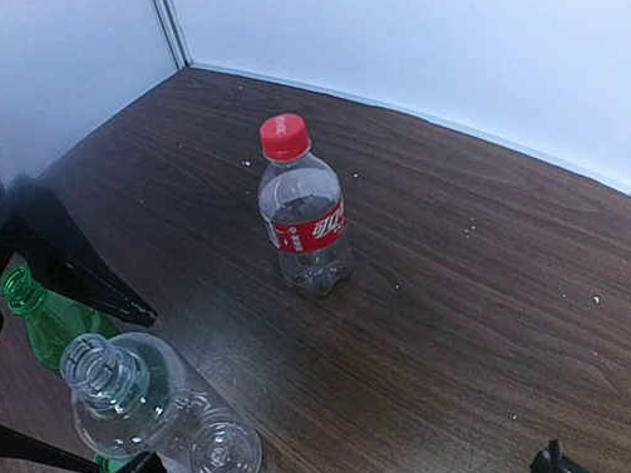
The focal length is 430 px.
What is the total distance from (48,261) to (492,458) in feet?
0.974

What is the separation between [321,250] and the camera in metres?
0.318

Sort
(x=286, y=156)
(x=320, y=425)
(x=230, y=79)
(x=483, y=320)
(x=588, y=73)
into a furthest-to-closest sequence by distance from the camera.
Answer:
1. (x=230, y=79)
2. (x=588, y=73)
3. (x=483, y=320)
4. (x=320, y=425)
5. (x=286, y=156)

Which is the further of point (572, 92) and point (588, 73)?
point (572, 92)

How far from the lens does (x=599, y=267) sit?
0.333 m

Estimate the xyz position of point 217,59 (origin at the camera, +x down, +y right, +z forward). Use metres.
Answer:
(-0.337, -0.189, 0.754)

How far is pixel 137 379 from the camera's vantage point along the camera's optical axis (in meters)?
0.169

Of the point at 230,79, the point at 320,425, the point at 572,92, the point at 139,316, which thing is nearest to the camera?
the point at 139,316

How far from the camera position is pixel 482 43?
42.5 cm

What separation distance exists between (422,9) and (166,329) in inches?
17.52

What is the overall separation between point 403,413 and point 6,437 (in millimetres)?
254

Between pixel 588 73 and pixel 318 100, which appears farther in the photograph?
pixel 318 100

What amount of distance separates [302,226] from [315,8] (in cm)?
39.2

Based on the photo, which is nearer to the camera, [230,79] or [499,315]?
[499,315]

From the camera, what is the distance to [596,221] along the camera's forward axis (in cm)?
36.8

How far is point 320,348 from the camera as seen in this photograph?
1.100 feet

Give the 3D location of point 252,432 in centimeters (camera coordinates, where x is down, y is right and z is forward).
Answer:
(14.1, -4.7, 28.4)

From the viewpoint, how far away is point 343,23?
1.731ft

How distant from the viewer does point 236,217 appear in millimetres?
454

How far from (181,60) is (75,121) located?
249 mm

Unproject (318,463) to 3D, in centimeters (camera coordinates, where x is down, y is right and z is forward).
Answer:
(16.0, 0.0, 27.3)

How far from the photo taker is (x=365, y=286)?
0.368 metres

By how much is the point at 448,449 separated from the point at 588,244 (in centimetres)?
24.2
